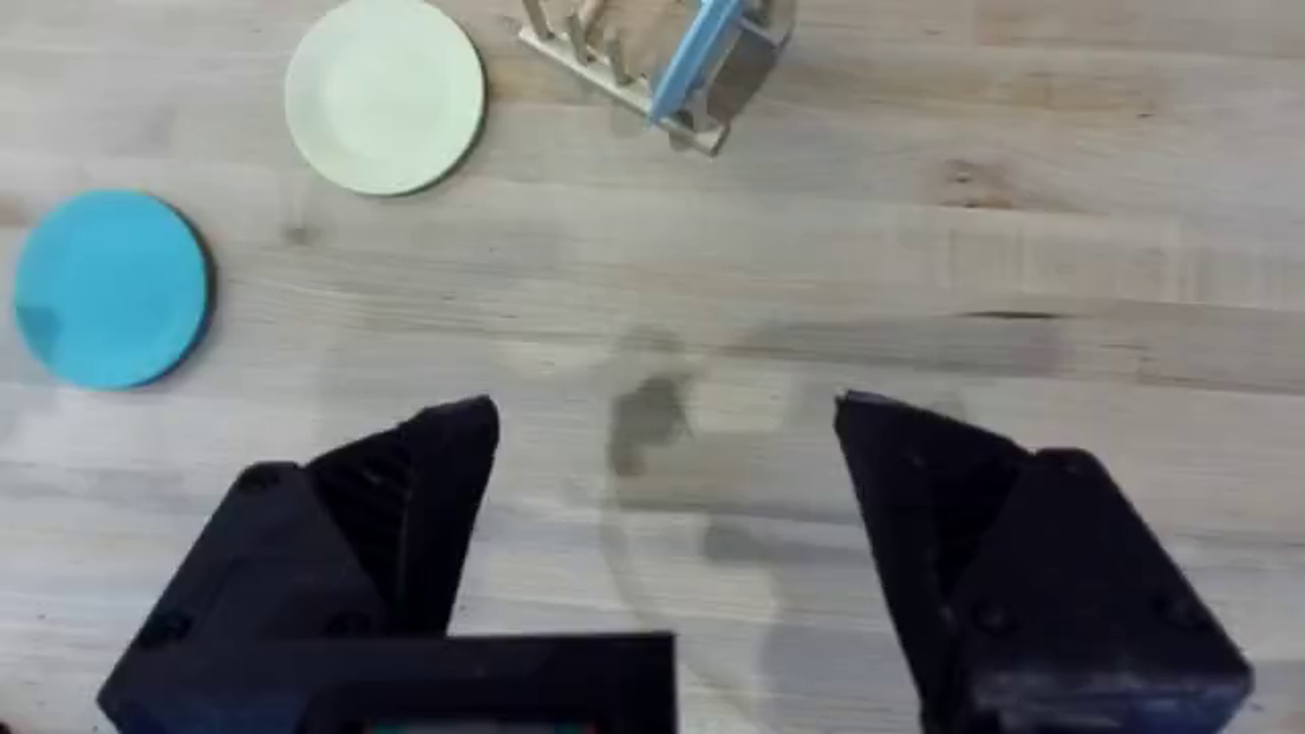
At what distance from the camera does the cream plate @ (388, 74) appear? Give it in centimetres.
Depth: 42.8 centimetres.
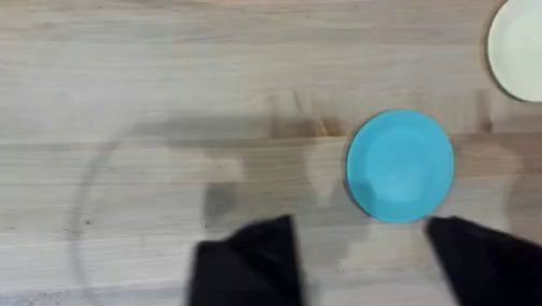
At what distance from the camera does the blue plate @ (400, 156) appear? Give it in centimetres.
Depth: 40.1 centimetres.
